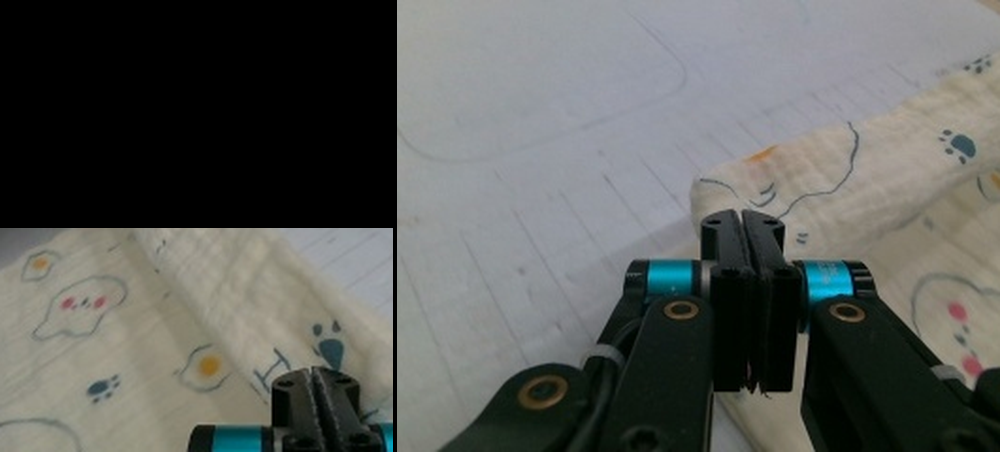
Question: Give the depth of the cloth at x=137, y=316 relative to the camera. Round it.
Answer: ~25 cm

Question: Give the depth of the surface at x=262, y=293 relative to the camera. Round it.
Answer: ~20 cm

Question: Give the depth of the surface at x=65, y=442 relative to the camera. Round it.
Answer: ~21 cm

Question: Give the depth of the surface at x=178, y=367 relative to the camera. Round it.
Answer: ~21 cm

